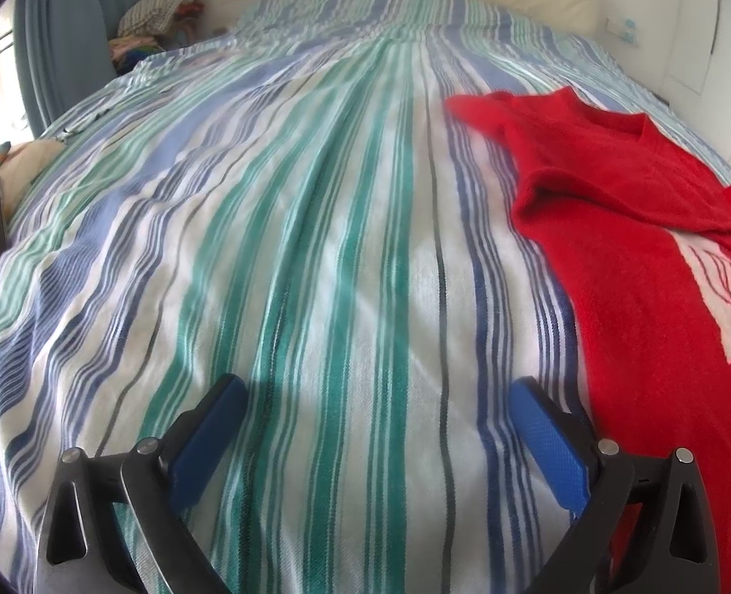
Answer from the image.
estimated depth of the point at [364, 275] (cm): 12.2
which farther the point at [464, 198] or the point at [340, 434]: point at [464, 198]
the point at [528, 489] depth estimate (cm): 7.5
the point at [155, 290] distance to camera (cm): 11.9
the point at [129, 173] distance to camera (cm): 18.9
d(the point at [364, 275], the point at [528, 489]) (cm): 9.7
